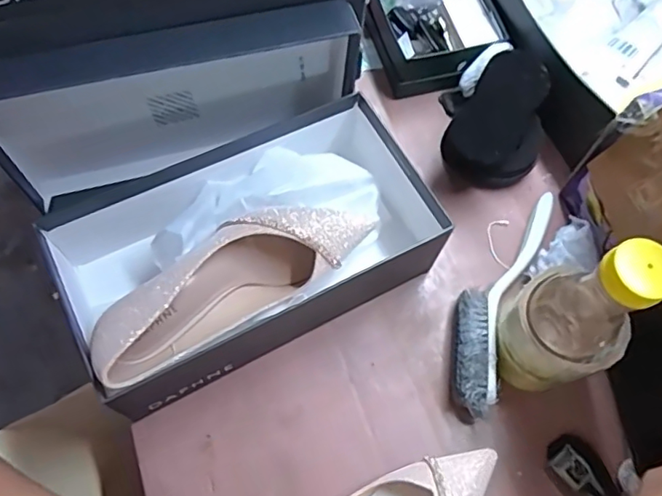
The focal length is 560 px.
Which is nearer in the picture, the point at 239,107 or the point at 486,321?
the point at 486,321

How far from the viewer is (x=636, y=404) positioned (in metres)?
0.502

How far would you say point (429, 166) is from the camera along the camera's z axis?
58.0 cm

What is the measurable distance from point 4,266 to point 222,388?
0.920m

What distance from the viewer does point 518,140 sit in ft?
1.783

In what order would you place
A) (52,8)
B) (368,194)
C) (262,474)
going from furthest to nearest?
1. (368,194)
2. (262,474)
3. (52,8)

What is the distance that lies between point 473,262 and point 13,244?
1096mm

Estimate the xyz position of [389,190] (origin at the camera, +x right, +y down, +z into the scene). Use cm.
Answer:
(5.5, -5.5, 52.7)

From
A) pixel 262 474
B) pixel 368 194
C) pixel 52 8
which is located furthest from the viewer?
pixel 368 194

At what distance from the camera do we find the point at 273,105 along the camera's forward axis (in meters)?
0.552

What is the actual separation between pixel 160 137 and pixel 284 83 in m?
0.131

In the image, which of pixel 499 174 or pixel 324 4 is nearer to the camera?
pixel 324 4

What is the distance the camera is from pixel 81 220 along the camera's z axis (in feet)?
1.493

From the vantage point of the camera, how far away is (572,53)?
587 millimetres

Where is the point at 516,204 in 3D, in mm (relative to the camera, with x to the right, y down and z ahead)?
(188, -44, 567)

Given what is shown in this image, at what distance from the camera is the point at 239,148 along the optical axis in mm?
484

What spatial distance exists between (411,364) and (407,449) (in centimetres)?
7.3

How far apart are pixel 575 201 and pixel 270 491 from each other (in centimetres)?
38.6

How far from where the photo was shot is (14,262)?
118.2 cm

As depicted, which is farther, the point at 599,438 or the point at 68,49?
the point at 599,438

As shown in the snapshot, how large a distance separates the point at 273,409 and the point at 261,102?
28.7cm

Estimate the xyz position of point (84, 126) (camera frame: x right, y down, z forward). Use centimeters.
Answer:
(-21.5, -10.5, 48.6)

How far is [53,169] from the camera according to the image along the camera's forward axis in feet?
1.734
